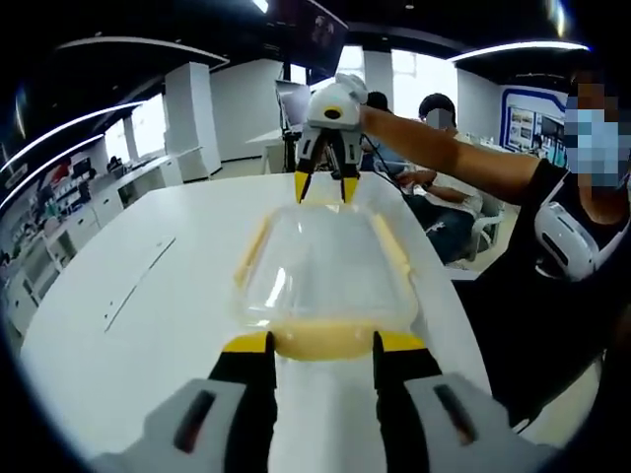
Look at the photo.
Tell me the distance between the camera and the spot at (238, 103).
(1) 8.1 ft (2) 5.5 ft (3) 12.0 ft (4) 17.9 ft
(3) 12.0 ft

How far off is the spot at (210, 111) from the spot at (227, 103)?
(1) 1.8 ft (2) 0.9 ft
(1) 1.8 ft

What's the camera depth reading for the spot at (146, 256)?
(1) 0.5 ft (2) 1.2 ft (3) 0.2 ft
(2) 1.2 ft

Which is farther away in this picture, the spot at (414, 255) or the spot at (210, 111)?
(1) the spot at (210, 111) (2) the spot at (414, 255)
(1) the spot at (210, 111)

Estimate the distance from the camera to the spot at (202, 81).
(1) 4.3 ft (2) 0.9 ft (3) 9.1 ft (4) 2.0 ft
(3) 9.1 ft

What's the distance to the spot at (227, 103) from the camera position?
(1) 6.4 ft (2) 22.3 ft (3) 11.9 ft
(3) 11.9 ft

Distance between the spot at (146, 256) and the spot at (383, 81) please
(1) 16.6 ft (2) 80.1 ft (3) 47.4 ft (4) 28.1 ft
(1) 16.6 ft

